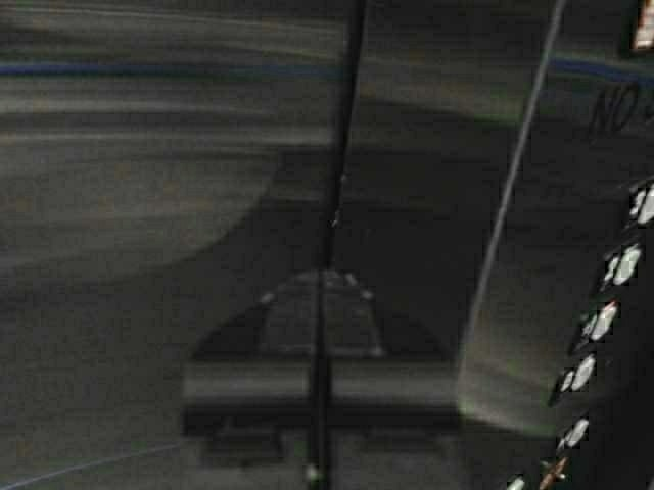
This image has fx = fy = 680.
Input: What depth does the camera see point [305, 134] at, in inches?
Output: 9.2
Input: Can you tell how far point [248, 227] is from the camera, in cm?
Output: 23.5
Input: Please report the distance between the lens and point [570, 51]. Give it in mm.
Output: 189
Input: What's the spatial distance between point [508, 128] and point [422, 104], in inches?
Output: 1.2
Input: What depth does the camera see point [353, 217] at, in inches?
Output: 9.8
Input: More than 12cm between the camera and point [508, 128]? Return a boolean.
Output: true
